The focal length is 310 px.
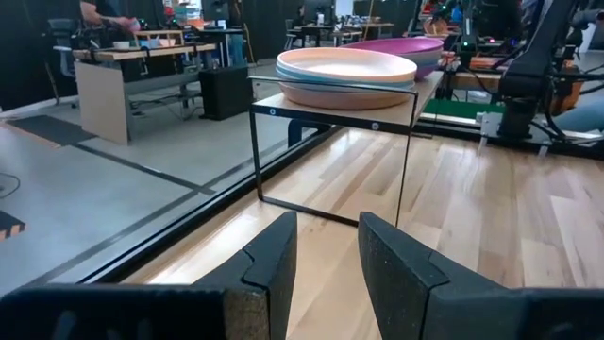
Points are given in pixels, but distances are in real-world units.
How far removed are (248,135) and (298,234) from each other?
2975mm

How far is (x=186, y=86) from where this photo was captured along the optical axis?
4.330 m

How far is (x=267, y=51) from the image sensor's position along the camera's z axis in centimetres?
507.2

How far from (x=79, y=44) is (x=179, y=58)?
102.3 centimetres

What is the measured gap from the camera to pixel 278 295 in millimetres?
67

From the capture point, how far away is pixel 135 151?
9.436 feet

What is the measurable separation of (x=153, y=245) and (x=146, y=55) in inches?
131.17

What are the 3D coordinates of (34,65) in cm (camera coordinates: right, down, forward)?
(-326.7, -129.6, 366.7)

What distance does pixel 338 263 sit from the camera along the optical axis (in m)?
0.339

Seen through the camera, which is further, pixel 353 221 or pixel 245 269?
pixel 353 221

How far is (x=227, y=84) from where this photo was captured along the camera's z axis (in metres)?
3.633

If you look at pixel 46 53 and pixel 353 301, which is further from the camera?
pixel 46 53

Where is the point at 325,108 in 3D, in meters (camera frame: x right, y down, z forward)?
(0.025, -0.077, 0.364)

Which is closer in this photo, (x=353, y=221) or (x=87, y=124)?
(x=353, y=221)

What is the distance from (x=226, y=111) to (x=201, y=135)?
595mm

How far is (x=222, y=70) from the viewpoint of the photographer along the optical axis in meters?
3.549

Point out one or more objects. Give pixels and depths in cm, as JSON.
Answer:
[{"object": "shelf", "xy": [378, 108], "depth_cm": 35.6}]

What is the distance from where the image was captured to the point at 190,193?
2.181m
